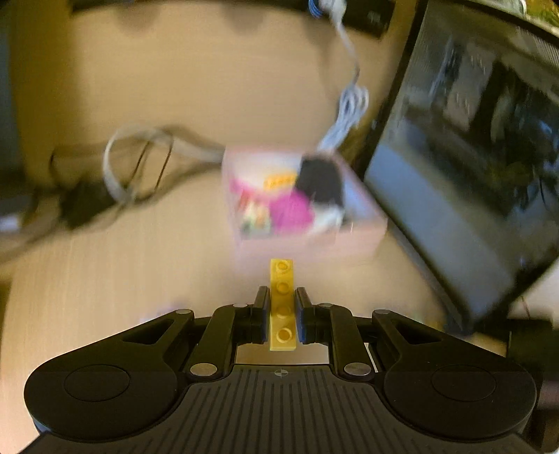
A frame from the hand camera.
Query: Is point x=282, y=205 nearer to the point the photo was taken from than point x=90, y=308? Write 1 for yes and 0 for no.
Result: 0
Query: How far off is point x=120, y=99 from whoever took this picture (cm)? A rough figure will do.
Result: 29
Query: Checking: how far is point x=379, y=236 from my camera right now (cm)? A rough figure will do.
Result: 33
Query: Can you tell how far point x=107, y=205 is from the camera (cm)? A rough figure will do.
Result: 33
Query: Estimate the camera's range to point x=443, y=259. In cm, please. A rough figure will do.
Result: 32
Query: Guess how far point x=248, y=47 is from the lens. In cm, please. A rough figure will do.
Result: 31
